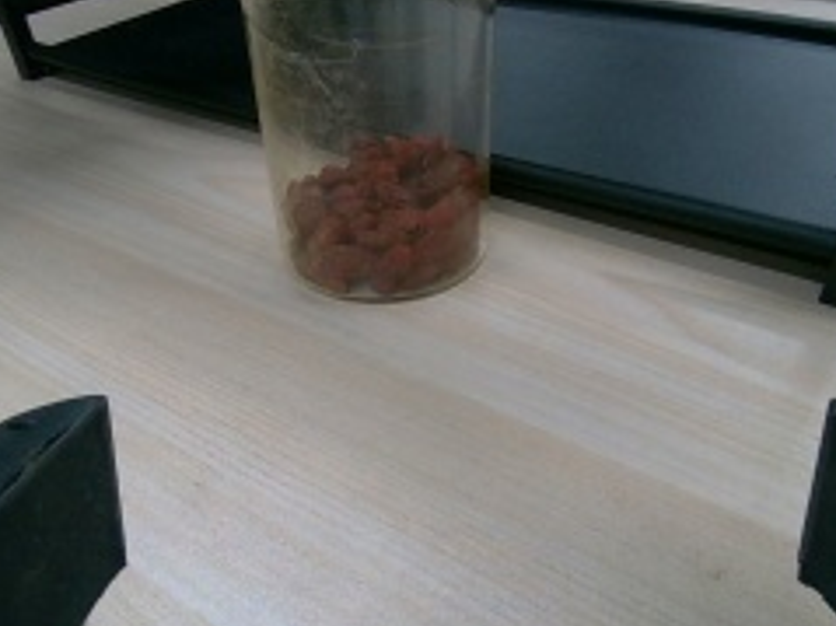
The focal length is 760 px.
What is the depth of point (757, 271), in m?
0.225
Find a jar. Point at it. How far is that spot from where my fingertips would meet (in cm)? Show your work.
Where the fingertips would meet: at (450, 418), depth ≈ 11.2 cm
Jar: at (369, 22), depth ≈ 18.0 cm
Ahead = object depth - fingertip depth = 18.0 - 11.2 = 6.8 cm
Right of the fingertips ≈ -1.4 cm
Down from the fingertips ≈ -9.0 cm
Straight-line distance = √(ahead² + right² + down²) = √(6.8² + (-1.4)² + (-9.0)²) = 11.4 cm
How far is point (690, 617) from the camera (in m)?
0.140
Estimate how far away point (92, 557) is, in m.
0.085
